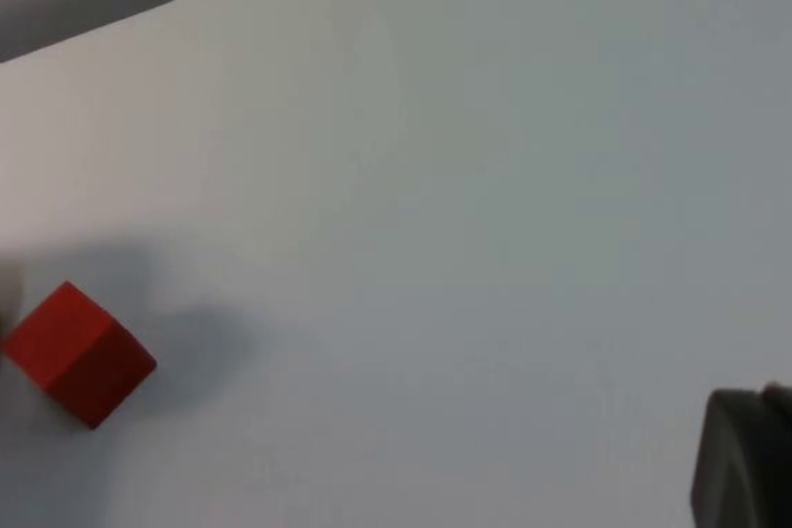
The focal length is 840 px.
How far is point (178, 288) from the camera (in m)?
0.522
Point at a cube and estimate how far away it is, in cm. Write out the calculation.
Location: (76, 357)
Edges: (33, 310), (124, 399)
Size in pixels = sqrt((124 - 33)^2 + (399 - 310)^2) = 127 px
Actual size: about 6.9 cm
Distance = focal length * actual size / size in pixels = 840 * 6.9 / 127 = 45.6 cm
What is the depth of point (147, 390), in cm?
47.9
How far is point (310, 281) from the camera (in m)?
0.504
